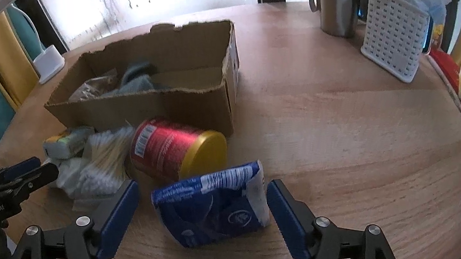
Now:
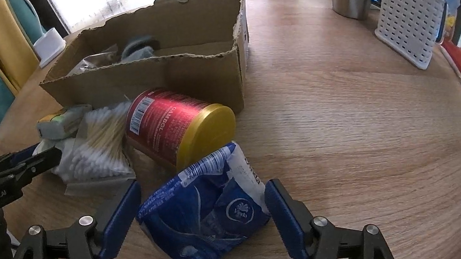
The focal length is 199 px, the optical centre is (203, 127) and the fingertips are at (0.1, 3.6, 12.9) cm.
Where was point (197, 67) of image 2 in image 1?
[191, 100]
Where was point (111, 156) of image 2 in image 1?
[116, 176]
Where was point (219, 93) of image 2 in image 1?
[211, 120]
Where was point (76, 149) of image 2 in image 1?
[83, 169]
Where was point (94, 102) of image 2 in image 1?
[96, 125]
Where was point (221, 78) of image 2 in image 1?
[212, 109]
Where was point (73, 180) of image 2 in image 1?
[79, 196]
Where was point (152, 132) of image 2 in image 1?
[156, 155]
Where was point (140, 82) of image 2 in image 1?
[141, 110]
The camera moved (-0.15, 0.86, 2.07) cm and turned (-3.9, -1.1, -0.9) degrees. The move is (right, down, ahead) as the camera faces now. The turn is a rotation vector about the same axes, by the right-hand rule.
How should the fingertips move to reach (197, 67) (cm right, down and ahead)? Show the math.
In image 1: (191, 100)
Lens distortion: too large to triangulate
Estimated depth ≈ 13.2 cm
Right of the camera = (x - centre x) · depth / focal length = (197 - 203) · 13.2 / 199 = -0.4 cm
Down from the camera = (y - centre y) · depth / focal length = (67 - 127) · 13.2 / 199 = -4.0 cm
From the fingertips = (right, down, depth) - fingertips = (-0.4, -4.0, 13.2) - (0.1, 3.6, 12.9) = (-0.5, -7.6, 0.3) cm
Between the fingers? no
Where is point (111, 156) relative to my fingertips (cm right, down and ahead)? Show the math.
In image 1: (116, 176)
Lens distortion: noticeable, but triangulation still works here
With the camera's turn undone = (116, 176) rotated by (3.9, 1.1, 0.9) degrees = (121, 160)
Disparity in x = 121 - 111 = 10 px
Pixels from centre = 121 - 203 = -82 px
Depth = (focal length · move right - pixels from centre · move ahead) / disparity = (199 · (-0.15) - (-82) · 2.07) / 10 = (-29.85 - (-169.74)) / 10 = 139.89 / 10 = 14.0 cm
Right of the camera ≈ -7.1 cm
Down from the camera ≈ 2.3 cm
From the fingertips = (right, down, depth) - fingertips = (-7.1, 2.3, 14.0) - (0.1, 3.6, 12.9) = (-7.2, -1.3, 1.1) cm
Between the fingers? no
